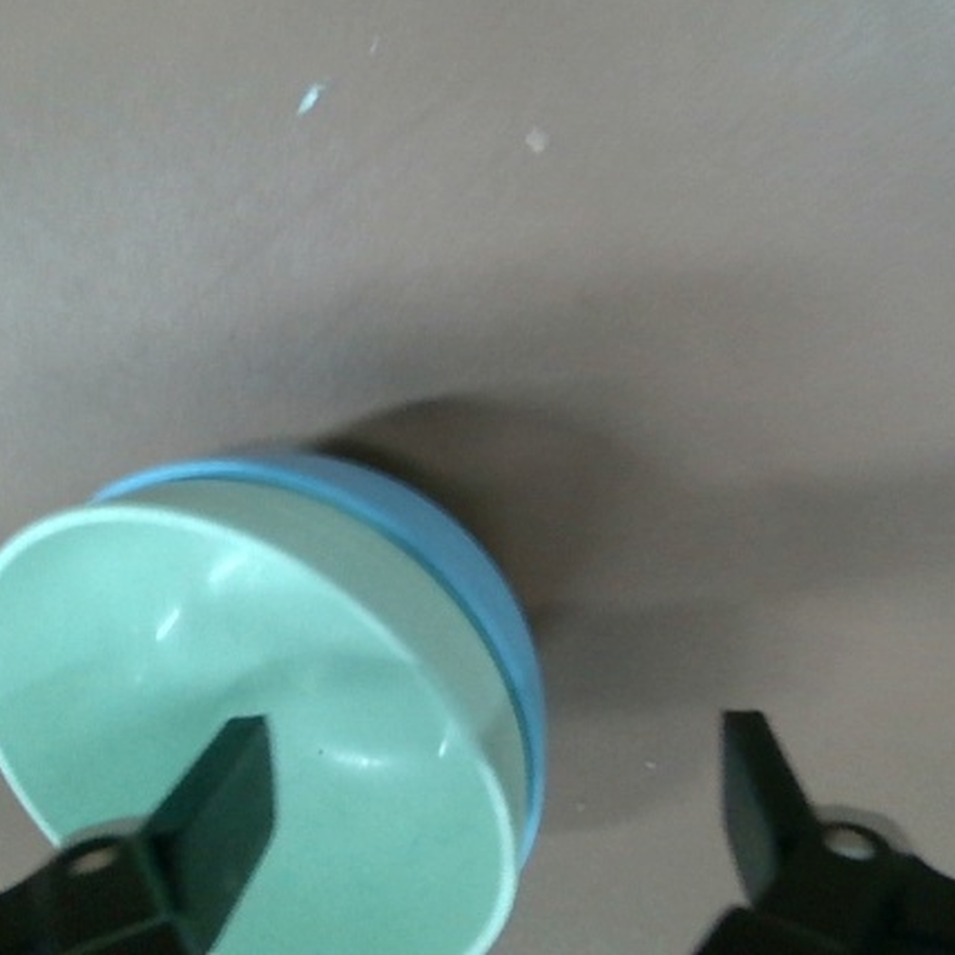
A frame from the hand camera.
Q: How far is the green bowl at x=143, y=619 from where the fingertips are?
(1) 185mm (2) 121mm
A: 2
